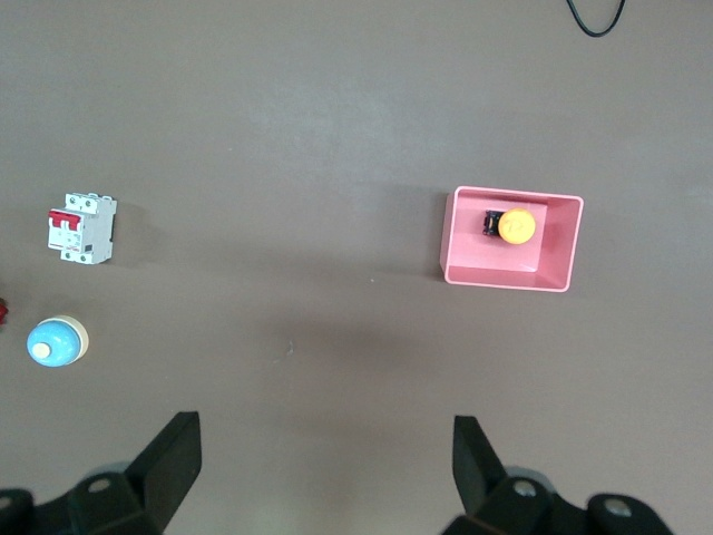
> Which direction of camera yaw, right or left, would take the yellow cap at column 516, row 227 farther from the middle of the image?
left
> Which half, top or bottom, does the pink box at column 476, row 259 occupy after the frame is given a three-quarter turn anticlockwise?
bottom
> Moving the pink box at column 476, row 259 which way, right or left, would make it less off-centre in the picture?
left
